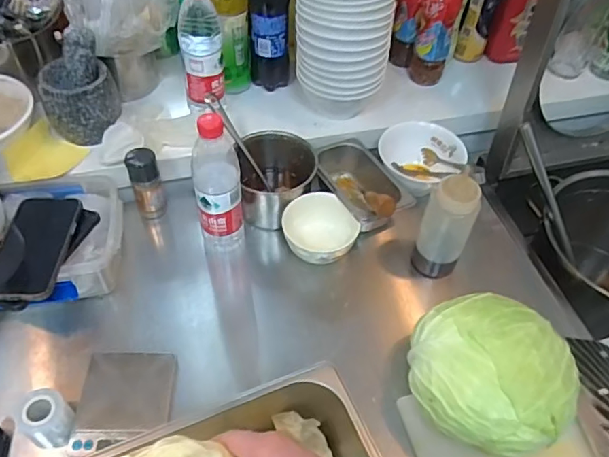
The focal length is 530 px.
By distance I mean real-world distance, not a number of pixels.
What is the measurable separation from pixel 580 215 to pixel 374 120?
0.479 m

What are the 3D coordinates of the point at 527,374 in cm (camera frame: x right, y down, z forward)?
(24.7, 16.1, 58.4)

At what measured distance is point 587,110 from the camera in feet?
3.314

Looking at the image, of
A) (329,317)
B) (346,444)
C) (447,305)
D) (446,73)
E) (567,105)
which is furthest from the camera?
(446,73)

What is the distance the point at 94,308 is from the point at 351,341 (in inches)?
15.41

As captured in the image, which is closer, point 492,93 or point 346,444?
point 346,444

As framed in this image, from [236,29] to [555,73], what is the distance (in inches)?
25.25

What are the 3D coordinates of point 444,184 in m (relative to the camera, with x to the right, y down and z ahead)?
(0.185, -0.058, 0.696)

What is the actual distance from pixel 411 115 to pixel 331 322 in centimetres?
40.7

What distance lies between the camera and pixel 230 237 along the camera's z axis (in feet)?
2.741

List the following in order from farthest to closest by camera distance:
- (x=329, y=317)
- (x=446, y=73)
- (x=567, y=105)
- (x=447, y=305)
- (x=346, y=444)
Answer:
(x=446, y=73) → (x=567, y=105) → (x=329, y=317) → (x=447, y=305) → (x=346, y=444)

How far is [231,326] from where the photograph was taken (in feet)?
2.925

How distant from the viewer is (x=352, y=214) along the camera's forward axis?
780 millimetres

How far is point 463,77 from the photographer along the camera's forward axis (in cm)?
111.8

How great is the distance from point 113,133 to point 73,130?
70mm

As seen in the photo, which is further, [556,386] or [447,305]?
[447,305]

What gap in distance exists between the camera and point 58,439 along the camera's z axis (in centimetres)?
62.9

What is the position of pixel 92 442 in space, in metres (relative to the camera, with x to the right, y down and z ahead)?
(-0.243, 0.245, 0.619)

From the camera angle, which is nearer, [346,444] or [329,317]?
[346,444]

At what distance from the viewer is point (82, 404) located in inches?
25.41

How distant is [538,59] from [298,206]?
430 millimetres

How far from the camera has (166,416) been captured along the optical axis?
2.103ft

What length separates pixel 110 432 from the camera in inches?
24.50
